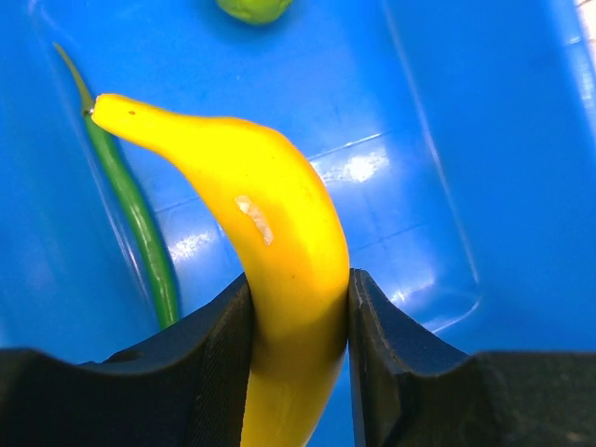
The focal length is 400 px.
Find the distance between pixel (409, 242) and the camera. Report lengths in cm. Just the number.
30.9
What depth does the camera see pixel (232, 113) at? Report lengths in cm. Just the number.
29.0
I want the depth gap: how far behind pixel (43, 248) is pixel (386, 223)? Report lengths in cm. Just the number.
10.3
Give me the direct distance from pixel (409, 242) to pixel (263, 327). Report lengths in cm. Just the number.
21.0
